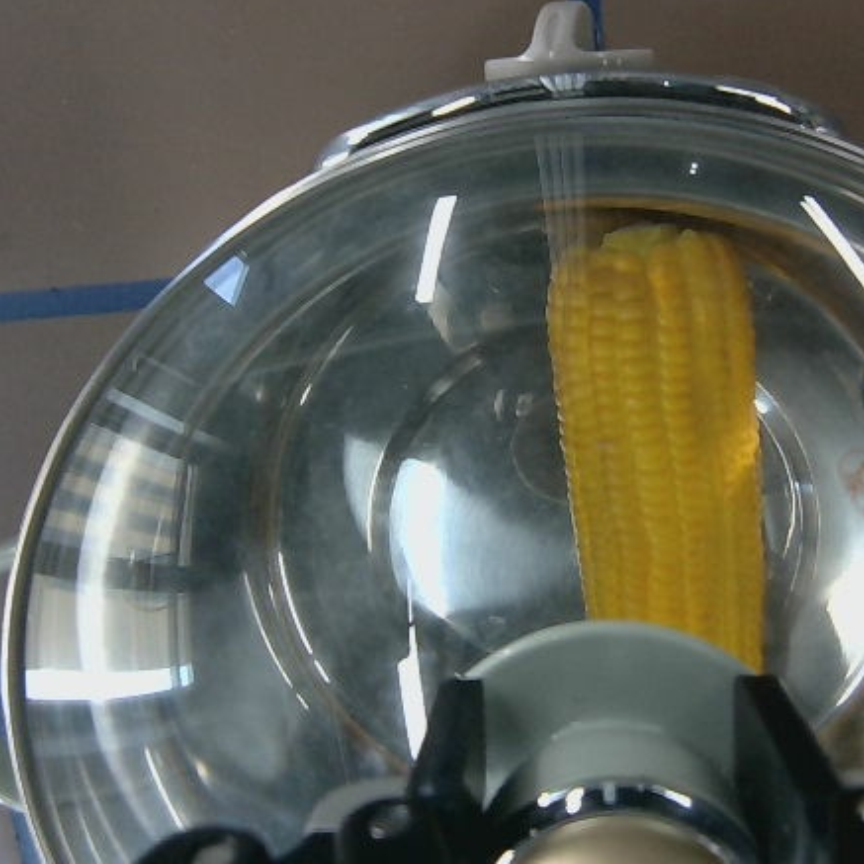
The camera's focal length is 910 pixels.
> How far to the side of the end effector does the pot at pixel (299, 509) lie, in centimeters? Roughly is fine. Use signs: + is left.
8
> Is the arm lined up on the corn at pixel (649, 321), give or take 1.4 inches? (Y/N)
N
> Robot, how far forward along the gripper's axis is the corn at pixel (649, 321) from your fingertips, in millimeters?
56
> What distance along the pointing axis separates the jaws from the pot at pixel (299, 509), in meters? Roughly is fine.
0.10
